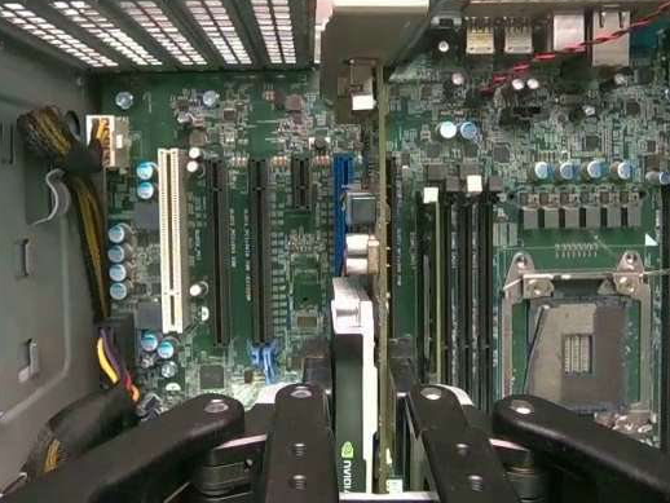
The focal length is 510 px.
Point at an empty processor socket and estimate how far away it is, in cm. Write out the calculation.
Pixel: (576, 349)
Endpoints: (529, 356), (625, 356)
Size in the image = 625 − 529 = 96 px
Real size ≈ 4.8 cm
Depth = focal length × real size / size in the image = 510 × 4.8 / 96 = 25.5 cm
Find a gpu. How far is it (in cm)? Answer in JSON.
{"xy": [355, 335], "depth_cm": 13.0}
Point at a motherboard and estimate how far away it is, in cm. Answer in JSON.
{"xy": [263, 127], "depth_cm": 24.6}
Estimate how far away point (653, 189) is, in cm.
25.2
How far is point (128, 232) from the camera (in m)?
0.243
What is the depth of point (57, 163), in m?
0.182
